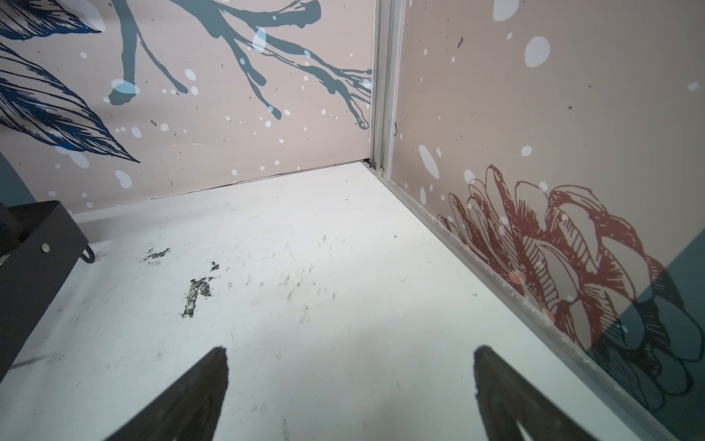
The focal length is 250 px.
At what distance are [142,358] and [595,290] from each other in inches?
15.83

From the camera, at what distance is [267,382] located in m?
0.189

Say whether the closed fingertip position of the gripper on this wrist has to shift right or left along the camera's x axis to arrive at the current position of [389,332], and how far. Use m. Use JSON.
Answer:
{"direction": "right", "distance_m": 0.035}

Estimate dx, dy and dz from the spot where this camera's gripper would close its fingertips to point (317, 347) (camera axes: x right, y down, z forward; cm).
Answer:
(-2.8, 5.4, 11.7)

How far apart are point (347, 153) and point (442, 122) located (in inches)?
8.66

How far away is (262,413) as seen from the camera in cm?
17.4

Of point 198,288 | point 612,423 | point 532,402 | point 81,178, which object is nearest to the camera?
point 532,402

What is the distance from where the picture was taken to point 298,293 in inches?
10.06

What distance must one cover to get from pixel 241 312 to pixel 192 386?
177mm

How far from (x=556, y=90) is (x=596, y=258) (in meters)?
0.145

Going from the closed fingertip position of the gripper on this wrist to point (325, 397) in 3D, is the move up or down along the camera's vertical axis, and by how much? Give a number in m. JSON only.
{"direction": "down", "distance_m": 0.074}

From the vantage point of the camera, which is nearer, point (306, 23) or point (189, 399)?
point (189, 399)

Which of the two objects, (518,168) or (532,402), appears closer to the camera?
(532,402)

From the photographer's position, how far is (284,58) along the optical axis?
0.406 m

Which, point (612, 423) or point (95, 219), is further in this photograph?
point (95, 219)

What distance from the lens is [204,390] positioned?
0.257ft

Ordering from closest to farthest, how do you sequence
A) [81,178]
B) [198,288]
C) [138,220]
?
[198,288], [138,220], [81,178]

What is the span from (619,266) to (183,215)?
498 millimetres

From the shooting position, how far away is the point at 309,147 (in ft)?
1.624

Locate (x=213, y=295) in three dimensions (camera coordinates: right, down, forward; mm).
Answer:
(-141, 75, 253)

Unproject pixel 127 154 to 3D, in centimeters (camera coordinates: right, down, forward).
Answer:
(-35.4, -9.3, 39.0)

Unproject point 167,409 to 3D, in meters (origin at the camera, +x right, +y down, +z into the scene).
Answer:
(-0.048, 0.047, 0.064)

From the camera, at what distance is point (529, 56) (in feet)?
0.760

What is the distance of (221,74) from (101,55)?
0.470 ft

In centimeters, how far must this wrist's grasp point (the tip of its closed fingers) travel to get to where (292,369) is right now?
12.9

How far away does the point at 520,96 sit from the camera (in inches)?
9.77

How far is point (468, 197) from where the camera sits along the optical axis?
1.135 ft
